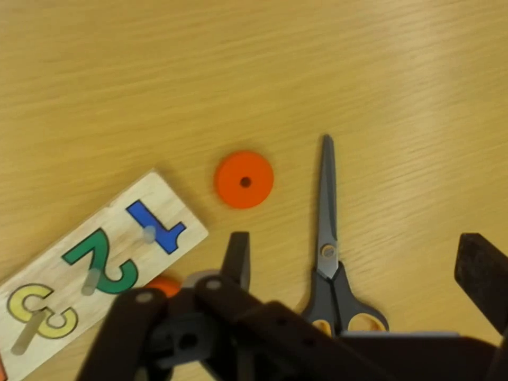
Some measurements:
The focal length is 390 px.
Q1. Imagine someone sliding the round orange block seen at (243, 180) over to the wooden number board seen at (107, 245). Right or left, in the image?
A1. Left

Q2. For reaching the wooden number board seen at (107, 245), does the round orange block seen at (243, 180) go up or down in the picture?
A2. Down

Q3. Estimate the width of the round orange block seen at (243, 180): is it below 9 cm?
A3. Yes

